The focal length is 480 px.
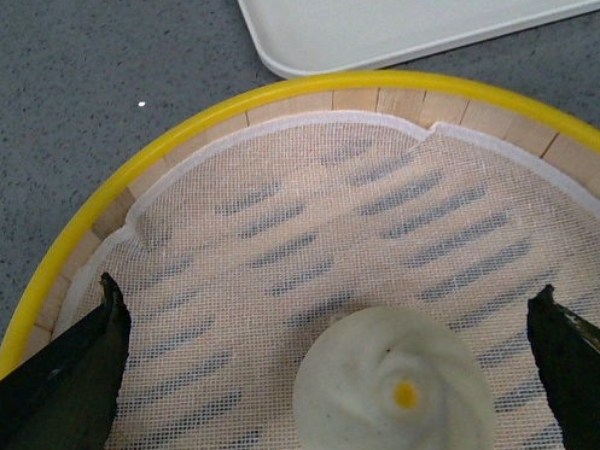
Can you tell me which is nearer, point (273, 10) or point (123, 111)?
point (123, 111)

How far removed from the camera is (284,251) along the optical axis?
0.598 ft

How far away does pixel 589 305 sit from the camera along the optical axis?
16.8 centimetres

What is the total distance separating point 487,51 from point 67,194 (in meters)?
0.232

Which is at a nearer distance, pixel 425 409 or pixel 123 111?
pixel 425 409

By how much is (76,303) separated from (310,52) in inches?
7.31

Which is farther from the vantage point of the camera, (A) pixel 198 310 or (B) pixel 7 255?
(B) pixel 7 255

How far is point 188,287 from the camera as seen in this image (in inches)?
6.90

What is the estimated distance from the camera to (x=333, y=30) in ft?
0.911

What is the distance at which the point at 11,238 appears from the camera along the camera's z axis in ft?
0.729

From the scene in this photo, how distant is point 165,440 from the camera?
152mm

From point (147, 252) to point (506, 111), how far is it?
0.457 feet

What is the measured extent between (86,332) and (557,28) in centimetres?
28.9

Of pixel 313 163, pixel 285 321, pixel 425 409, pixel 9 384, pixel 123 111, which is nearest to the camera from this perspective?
pixel 9 384

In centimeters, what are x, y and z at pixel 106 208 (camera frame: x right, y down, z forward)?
(-6.4, -0.6, 15.7)

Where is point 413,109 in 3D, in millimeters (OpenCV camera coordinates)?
(43, -44, 184)

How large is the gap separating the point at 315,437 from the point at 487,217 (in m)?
0.105

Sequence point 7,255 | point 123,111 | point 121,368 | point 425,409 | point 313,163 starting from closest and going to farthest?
point 121,368
point 425,409
point 313,163
point 7,255
point 123,111

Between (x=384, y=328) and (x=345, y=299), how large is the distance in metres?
0.036

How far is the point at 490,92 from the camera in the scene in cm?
17.0

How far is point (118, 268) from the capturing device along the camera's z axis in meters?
0.170

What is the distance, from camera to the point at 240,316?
170mm

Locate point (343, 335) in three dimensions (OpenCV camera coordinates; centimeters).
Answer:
(1.2, 3.2, 14.0)
